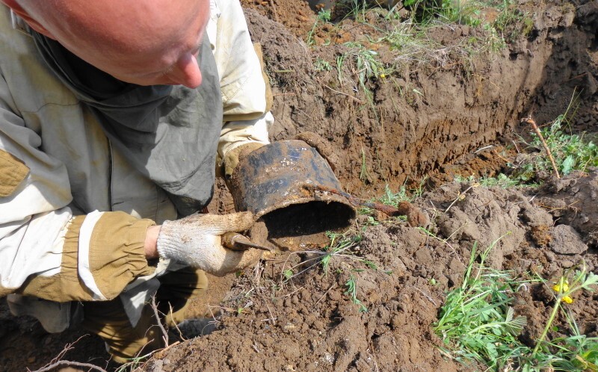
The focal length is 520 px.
**Does the surface at (442,53) lie farther from the camera than the dry stalk near (543,143)?**
Yes

**Camera distance of the surface at (355,276), in millimeters? Number only.**
797

**In this picture, how far from the camera is the metal tool, in millimeters? Number only.**
714

